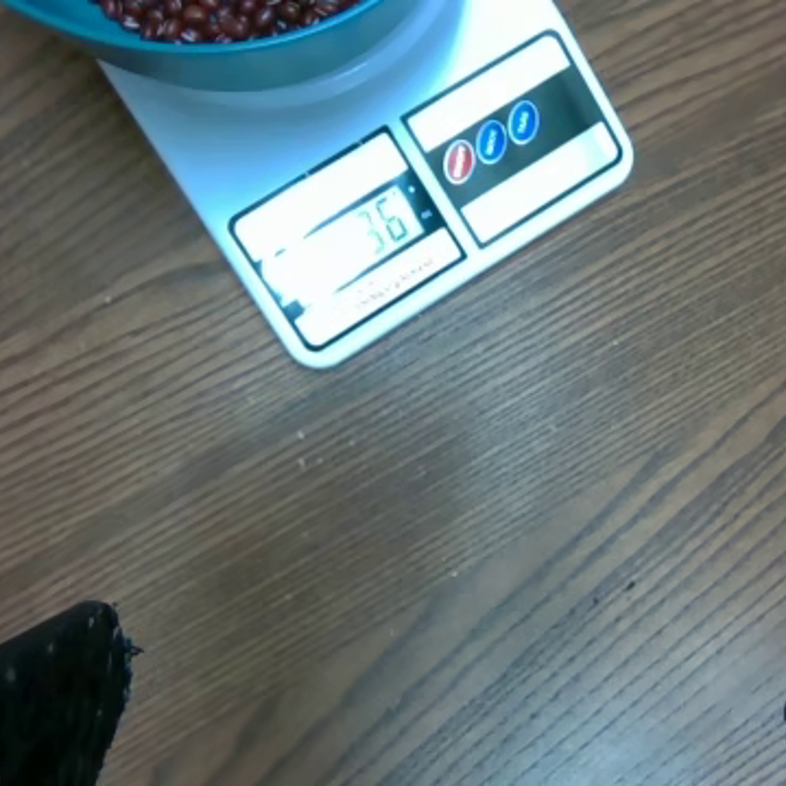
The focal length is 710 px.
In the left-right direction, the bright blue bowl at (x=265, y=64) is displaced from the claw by 2.3 inches left.
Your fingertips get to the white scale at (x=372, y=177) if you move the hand 1.4 inches left, 1.2 inches up and 7.6 inches forward.
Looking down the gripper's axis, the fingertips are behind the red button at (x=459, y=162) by 7.9 inches.
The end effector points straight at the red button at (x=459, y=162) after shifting 0.2 inches left and 1.3 inches up.
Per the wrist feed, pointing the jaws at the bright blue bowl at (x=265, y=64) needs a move up.
